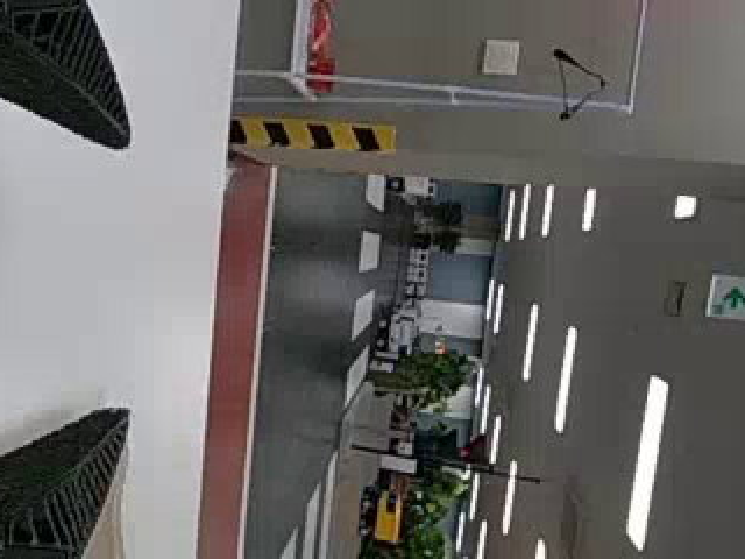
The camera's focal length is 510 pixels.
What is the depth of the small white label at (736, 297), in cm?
261.1
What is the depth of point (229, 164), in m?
2.055
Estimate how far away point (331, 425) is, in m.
6.004
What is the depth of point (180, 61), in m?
0.396
